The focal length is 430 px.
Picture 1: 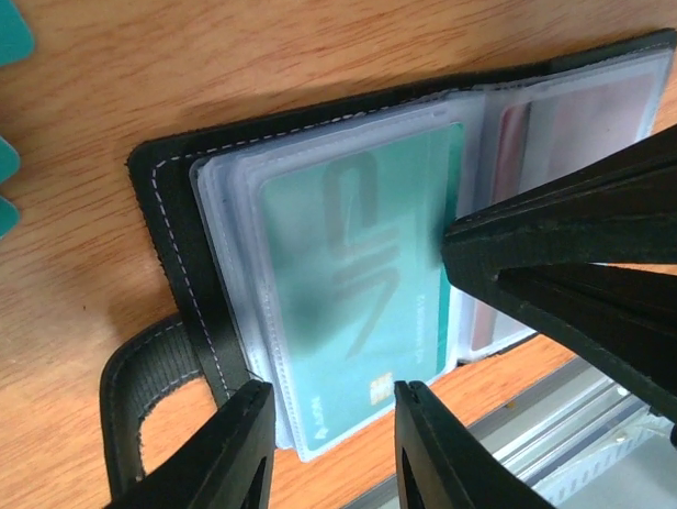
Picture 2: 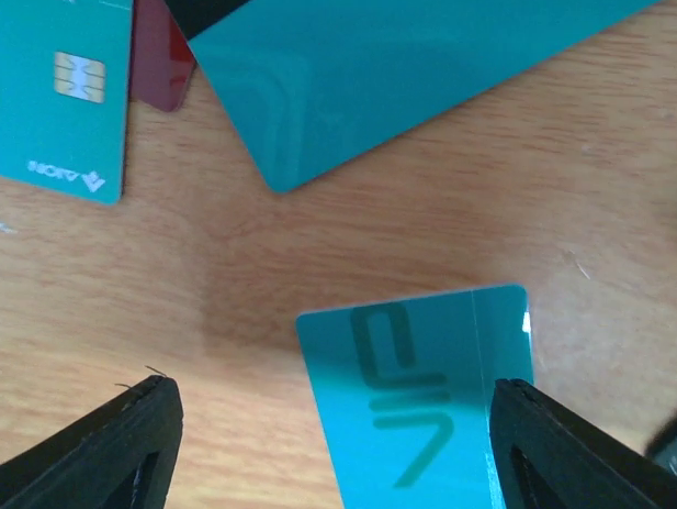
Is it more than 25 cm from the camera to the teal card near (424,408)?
no
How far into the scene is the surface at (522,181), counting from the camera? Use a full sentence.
The distance between the lens and the surface at (522,181) is 8.8 cm.
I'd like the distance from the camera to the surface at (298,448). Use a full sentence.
Along the camera's viewing axis, the surface at (298,448) is 11.7 cm out.
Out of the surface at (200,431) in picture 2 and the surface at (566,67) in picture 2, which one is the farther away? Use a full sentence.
Of the surface at (200,431) in picture 2 and the surface at (566,67) in picture 2, the camera is farther from the surface at (200,431) in picture 2.
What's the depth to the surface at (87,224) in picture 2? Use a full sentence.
As far as I can tell, the surface at (87,224) in picture 2 is 10.2 cm from the camera.
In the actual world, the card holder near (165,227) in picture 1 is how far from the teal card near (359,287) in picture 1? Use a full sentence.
distance from the card holder near (165,227) in picture 1 to the teal card near (359,287) in picture 1 is roughly 4.7 cm
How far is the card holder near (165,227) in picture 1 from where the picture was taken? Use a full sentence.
Looking through the camera, the card holder near (165,227) in picture 1 is about 8.6 cm away.
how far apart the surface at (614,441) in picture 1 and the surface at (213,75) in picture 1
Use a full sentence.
The segment joining the surface at (614,441) in picture 1 and the surface at (213,75) in picture 1 has a length of 33.7 cm.
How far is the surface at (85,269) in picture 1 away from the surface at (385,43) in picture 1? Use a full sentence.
The distance from the surface at (85,269) in picture 1 to the surface at (385,43) in picture 1 is 8.0 cm.
